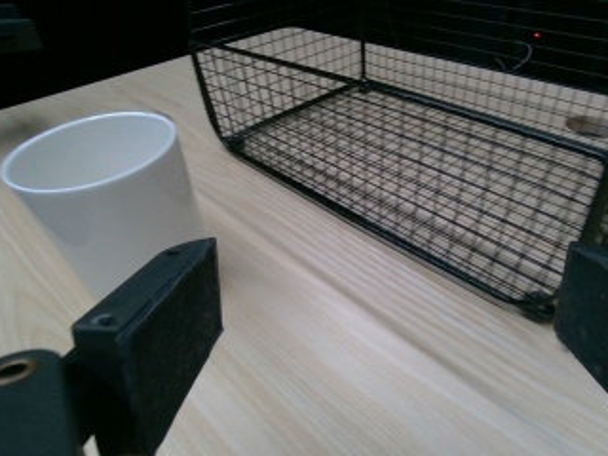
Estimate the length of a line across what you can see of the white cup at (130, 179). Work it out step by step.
True span ≈ 6.4 cm
Opposite edges: (46, 230), (180, 150)
Apparent span = √((180 − 46)² + (230 − 150)²) = 156 px
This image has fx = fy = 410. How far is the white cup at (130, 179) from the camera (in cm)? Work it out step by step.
Distance from the camera = focal length × true span ÷ apparent span = 410 × 6.4 ÷ 156 = 16.8 cm
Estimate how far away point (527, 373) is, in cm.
20.5
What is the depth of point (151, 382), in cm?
6.5
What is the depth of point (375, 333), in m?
0.227
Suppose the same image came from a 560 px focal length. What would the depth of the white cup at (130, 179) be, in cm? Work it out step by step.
Distance from the camera = focal length × true span ÷ apparent span = 560 × 6.4 ÷ 156 = 23.0 cm
